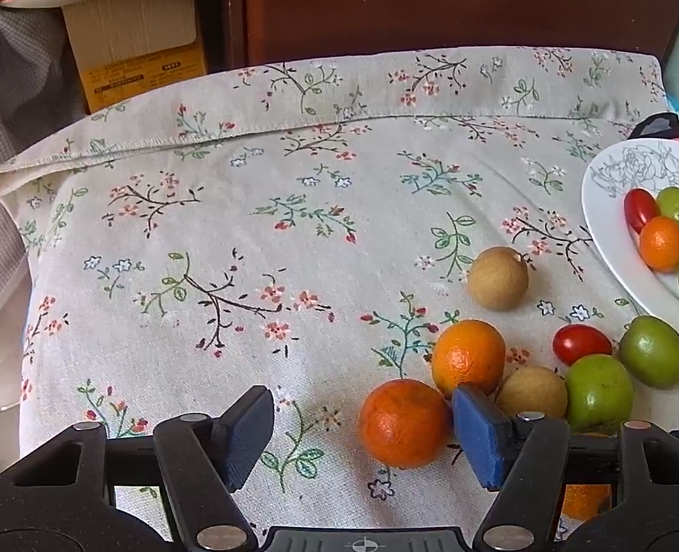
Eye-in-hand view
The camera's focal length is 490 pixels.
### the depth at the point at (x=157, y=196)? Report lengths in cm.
The point at (x=157, y=196) sits about 25.9 cm away.

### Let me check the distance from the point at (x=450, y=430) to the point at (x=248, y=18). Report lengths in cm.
Estimated: 29.1 cm.

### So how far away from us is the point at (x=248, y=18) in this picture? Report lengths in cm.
I'd say 30.4 cm.

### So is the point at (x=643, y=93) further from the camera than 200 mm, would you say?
Yes

